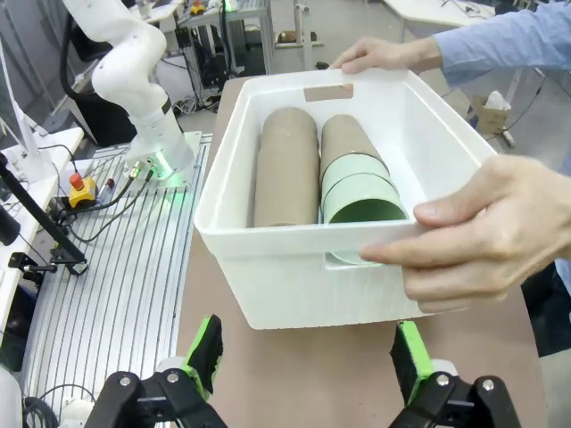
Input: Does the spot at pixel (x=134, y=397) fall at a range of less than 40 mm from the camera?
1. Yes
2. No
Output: 2
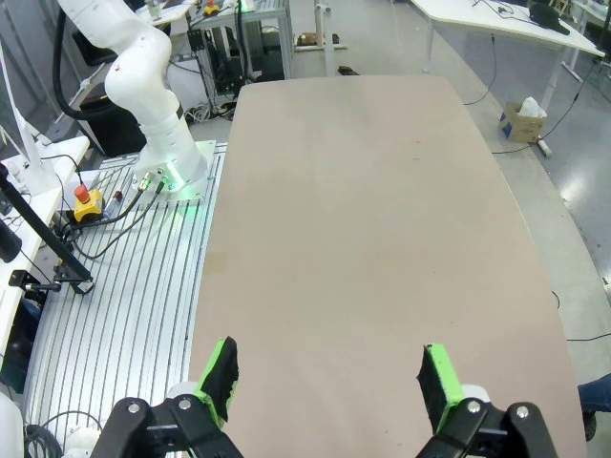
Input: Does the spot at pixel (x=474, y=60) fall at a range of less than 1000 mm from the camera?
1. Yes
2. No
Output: 2
